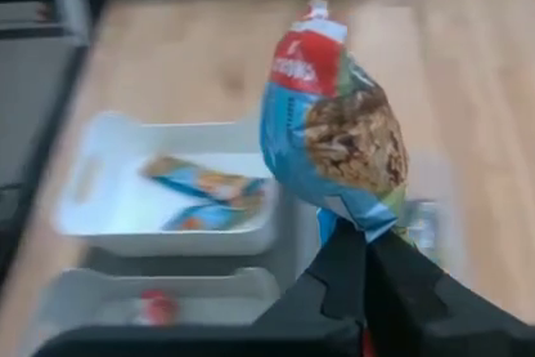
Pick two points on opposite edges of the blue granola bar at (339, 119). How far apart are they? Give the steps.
Real span ≈ 3.2 cm
Endpoints: (266, 165), (384, 92)
Span in pixels = √((384 − 266)² + (165 − 92)²) = 139 px
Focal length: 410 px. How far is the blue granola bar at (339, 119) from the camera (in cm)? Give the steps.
Distance from the camera = focal length × real span ÷ span in pixels = 410 × 3.2 ÷ 139 = 9.4 cm
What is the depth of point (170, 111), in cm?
54.5
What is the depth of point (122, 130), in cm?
45.8
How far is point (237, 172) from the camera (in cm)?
46.8
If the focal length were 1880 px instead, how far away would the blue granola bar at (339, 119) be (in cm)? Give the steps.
Distance from the camera = focal length × real span ÷ span in pixels = 1880 × 3.2 ÷ 139 = 43.3 cm
